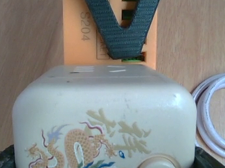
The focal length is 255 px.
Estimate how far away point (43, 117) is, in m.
0.072
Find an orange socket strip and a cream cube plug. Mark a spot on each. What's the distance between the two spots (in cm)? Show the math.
Orange socket strip: pixel (77, 24), depth ≈ 12.9 cm
Cream cube plug: pixel (103, 138), depth ≈ 7.3 cm
Difference across the image ≈ 4.5 cm
Depth difference = 12.9 − 7.3 = 5.6 cm
Distance = √(difference across the image² + depth difference²) = √(4.5² + 5.6²) = 7.2 cm
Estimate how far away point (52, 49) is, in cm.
29.8
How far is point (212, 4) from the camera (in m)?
0.318
